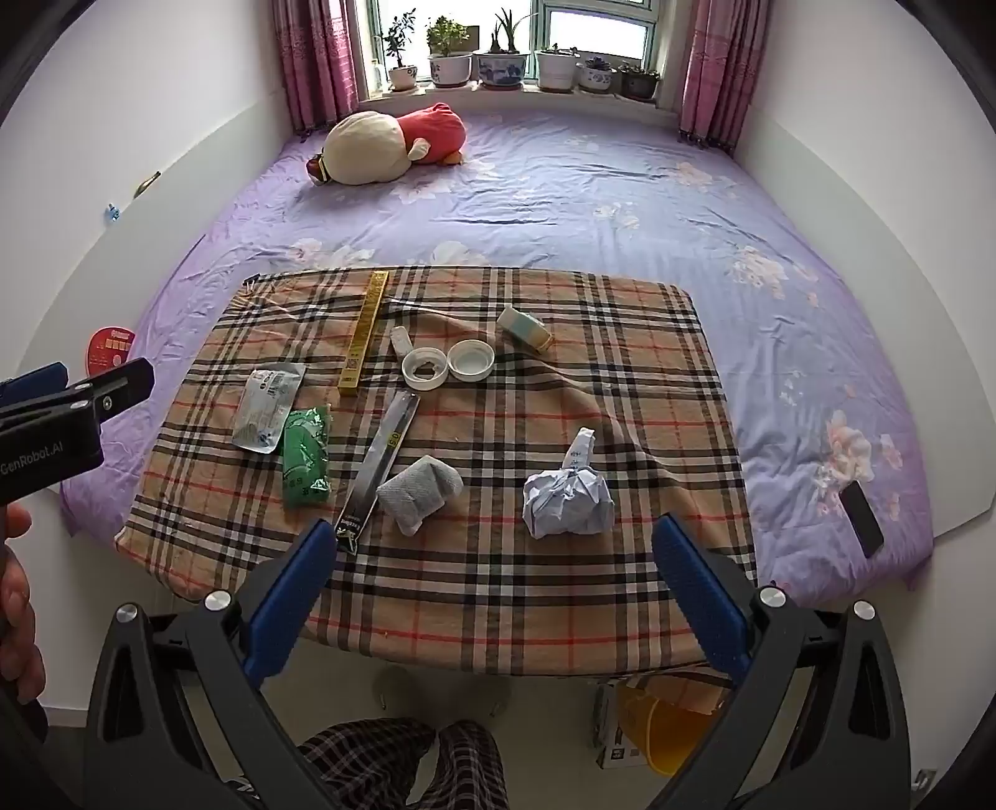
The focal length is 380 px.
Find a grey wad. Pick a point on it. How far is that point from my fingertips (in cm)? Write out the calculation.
Where the fingertips would meet: pixel (499, 515), depth: about 12.9 cm
Grey wad: pixel (419, 493), depth: about 25.3 cm
Forward = object depth - fingertip depth = 25.3 - 12.9 = 12.4 cm
Right of the fingertips: about -5.4 cm
Down from the fingertips: about 2.0 cm
Straight-line distance = sqrt(forward^2 + right^2 + down^2) = sqrt(12.4^2 + (-5.4)^2 + 2.0^2) = 13.7 cm
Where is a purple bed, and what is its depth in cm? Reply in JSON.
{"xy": [559, 187], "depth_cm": 103.4}
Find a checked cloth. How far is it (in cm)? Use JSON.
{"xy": [559, 399], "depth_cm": 31.5}
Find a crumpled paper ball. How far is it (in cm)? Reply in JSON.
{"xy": [566, 499], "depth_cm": 23.0}
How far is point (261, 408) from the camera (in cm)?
29.4
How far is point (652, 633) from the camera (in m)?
0.216
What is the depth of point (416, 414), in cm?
31.0
